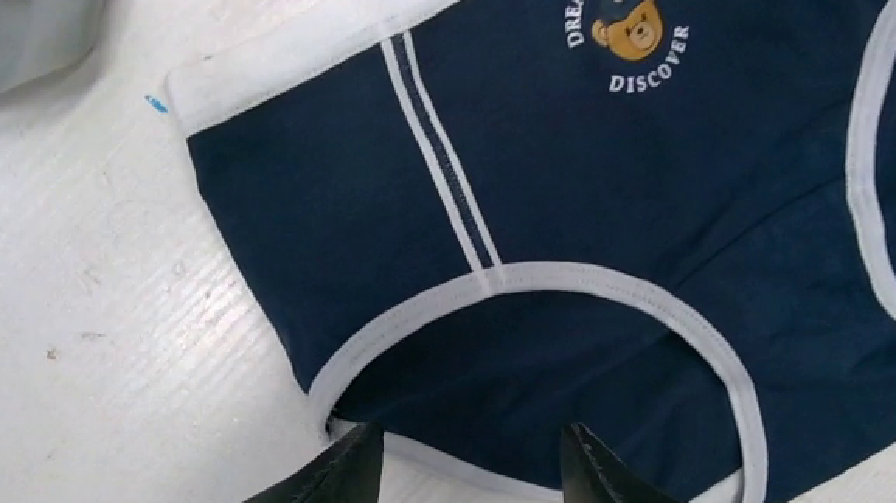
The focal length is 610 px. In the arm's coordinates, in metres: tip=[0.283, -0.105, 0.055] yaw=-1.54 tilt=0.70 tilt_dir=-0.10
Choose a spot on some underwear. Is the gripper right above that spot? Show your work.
Underwear: at (663, 201)
Where the gripper would land: (464, 389)
Gap right in the picture ≈ 0.063 m
Gap up in the picture ≈ 0.058 m
Picture right, in the arm's axes = (cos(yaw), sin(yaw)) = (cos(-1.54), sin(-1.54)) = (0.031, -1.000)
Picture up, in the arm's axes = (-sin(yaw), cos(yaw)) = (1.000, 0.031)
Move = gap right × picture right + gap up × picture up = 0.063 × (0.031, -1.000) + 0.058 × (1.000, 0.031) = (0.060, -0.061) m
Goal = tip + move = (0.283, -0.105) + (0.060, -0.061) = (0.343, -0.166) m
Distance to move = √(0.060² + (-0.061)²) = 0.086 m
Lined up (within 0.02 m)? 0.086 ≥ 0.02, so no
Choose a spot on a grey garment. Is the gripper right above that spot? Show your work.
Grey garment: at (50, 20)
Where the gripper would land: (464, 389)
Gap right in the picture ≈ -0.104 m
Gap up in the picture ≈ 0.100 m
Picture right, in the arm's axes = (cos(yaw), sin(yaw)) = (cos(-1.54), sin(-1.54)) = (0.031, -1.000)
Picture up, in the arm's axes = (-sin(yaw), cos(yaw)) = (1.000, 0.031)
Move = gap right × picture right + gap up × picture up = -0.104 × (0.031, -1.000) + 0.100 × (1.000, 0.031) = (0.097, 0.107) m
Goal = tip + move = (0.283, -0.105) + (0.097, 0.107) = (0.380, 0.002) m
Distance to move = √(0.097² + 0.107²) = 0.144 m
Lined up (within 0.02 m)? 0.144 ≥ 0.02, so no
